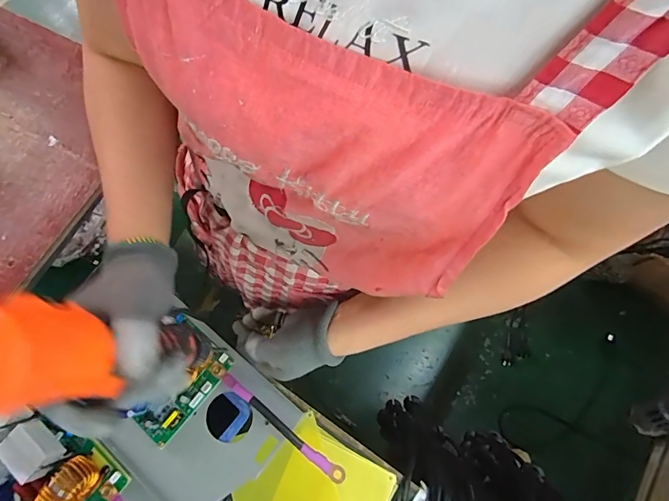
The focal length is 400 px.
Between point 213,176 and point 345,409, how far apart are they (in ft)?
3.592

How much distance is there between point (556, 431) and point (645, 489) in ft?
2.257

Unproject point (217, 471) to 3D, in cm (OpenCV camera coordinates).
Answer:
(-13.3, 24.9, 45.2)

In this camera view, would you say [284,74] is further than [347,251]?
No

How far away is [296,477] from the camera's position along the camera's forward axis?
1.667 feet

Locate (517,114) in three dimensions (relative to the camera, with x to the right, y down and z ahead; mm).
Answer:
(74, -57, 176)

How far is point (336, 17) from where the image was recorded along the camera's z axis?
17.4cm

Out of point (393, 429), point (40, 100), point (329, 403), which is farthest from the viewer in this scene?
point (329, 403)

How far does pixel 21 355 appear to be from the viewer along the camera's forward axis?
0.158m

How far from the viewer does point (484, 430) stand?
4.049ft

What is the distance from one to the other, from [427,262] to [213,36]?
17.2 centimetres

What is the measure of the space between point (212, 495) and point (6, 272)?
399 millimetres

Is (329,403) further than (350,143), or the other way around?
(329,403)

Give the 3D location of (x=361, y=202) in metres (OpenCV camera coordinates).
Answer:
(0.014, -0.027, 0.227)

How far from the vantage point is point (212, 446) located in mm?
459

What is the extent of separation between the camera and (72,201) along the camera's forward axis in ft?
1.801

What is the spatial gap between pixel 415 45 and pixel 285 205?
0.423 ft

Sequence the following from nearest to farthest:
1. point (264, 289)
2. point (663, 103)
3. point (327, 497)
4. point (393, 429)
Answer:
point (663, 103), point (264, 289), point (327, 497), point (393, 429)

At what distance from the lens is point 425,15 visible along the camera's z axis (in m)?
0.163

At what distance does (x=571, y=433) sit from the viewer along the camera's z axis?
1268 millimetres

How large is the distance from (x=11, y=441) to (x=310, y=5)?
0.466m

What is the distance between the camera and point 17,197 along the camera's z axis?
542 millimetres

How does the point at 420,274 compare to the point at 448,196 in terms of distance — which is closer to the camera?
the point at 448,196
